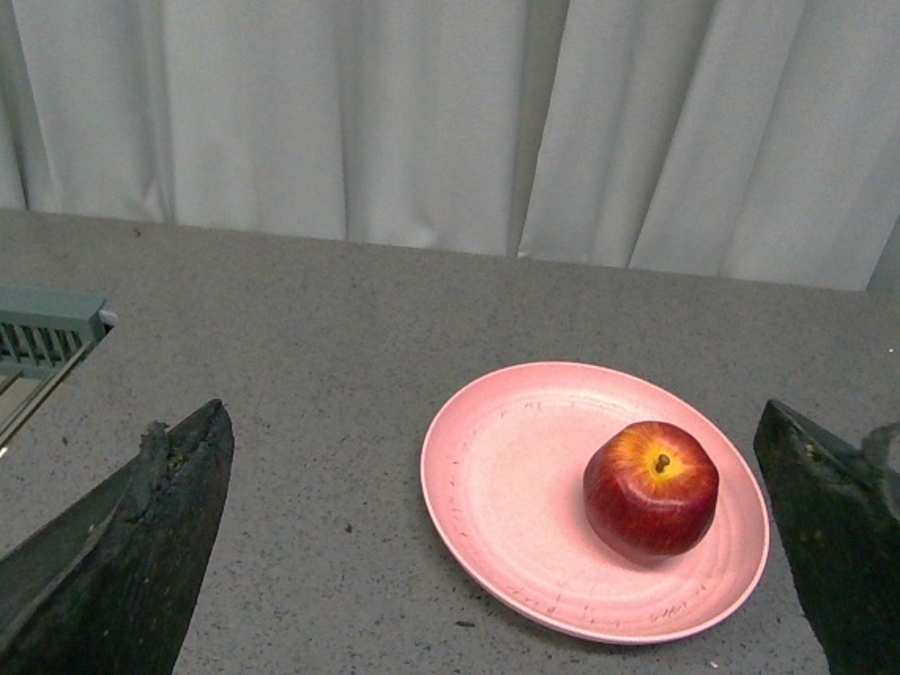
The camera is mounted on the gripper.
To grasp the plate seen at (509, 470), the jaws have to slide right.
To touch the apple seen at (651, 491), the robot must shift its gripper 4.7 in to the right, 8.1 in down and 7.1 in forward.
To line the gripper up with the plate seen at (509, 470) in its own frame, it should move 1.9 in to the right and 10.4 in down.
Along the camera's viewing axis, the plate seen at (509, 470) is 17.9 in out.
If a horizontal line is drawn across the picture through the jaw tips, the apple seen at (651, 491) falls below it.
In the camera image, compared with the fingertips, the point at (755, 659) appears lower.
